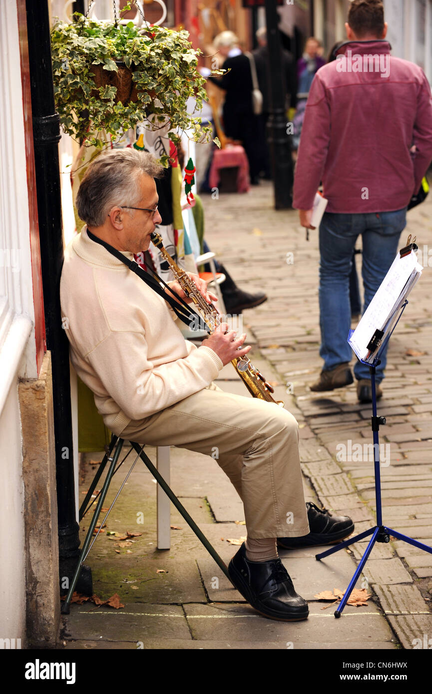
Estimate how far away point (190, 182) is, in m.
4.58
